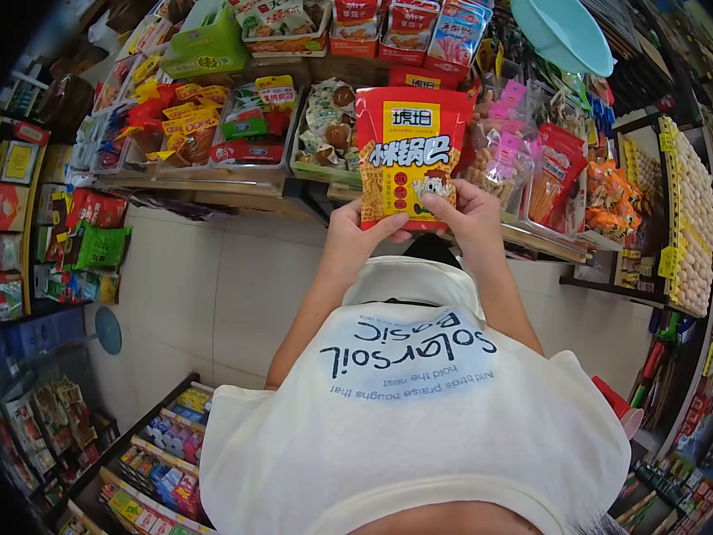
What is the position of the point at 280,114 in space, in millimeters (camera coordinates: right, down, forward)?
(-150, -293, 457)

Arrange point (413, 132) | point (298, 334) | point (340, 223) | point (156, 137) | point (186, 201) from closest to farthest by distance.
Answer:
1. point (413, 132)
2. point (340, 223)
3. point (298, 334)
4. point (156, 137)
5. point (186, 201)

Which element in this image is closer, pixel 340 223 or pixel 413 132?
pixel 413 132

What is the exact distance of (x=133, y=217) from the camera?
1450mm

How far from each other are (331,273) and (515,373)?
9.09 inches

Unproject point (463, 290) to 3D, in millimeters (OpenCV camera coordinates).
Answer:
(186, 39, 454)

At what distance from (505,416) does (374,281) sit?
30.3 cm

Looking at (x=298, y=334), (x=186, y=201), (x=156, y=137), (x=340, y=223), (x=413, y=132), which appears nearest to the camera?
(x=413, y=132)

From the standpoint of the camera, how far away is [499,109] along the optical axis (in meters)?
0.39

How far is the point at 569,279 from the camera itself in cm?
137.4

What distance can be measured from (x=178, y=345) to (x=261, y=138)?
167.0 centimetres

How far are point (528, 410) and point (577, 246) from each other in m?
0.62

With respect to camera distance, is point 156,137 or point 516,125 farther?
point 156,137

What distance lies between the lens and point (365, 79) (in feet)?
1.44

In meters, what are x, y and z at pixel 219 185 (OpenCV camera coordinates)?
(-0.337, -0.202, 0.594)

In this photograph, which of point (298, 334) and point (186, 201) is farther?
point (186, 201)

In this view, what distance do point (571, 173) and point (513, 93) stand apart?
20.6 centimetres

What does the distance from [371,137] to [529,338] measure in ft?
1.12

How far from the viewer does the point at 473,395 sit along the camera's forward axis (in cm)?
19.4

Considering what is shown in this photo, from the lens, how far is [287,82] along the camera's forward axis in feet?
1.36

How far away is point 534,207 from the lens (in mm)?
498

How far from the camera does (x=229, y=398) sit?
0.29 metres

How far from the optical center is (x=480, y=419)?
0.558ft
